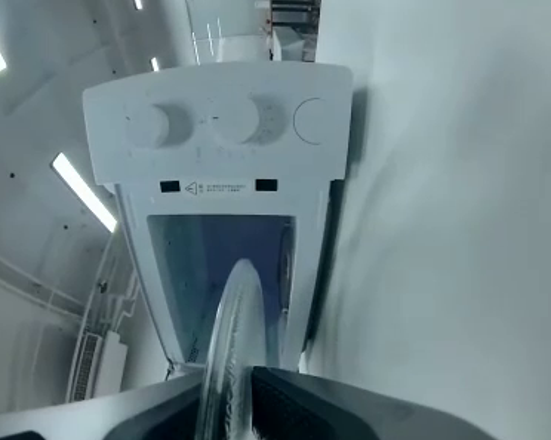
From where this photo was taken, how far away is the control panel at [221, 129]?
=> 16.3 cm
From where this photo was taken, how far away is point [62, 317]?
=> 187.7 cm
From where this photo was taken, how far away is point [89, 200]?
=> 208.0 cm
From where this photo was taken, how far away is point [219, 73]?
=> 16.5 cm
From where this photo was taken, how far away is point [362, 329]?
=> 17.3 cm
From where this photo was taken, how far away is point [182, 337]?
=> 32.9 cm
